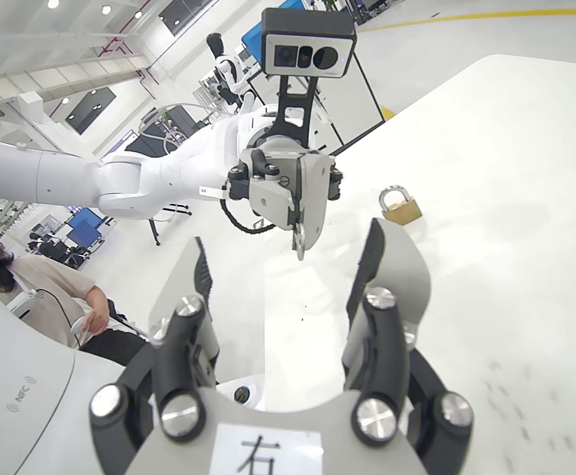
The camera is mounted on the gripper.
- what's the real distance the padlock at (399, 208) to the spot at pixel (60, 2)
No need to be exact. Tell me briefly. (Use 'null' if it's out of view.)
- About 6.0 m apart.
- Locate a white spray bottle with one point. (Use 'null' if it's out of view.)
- null
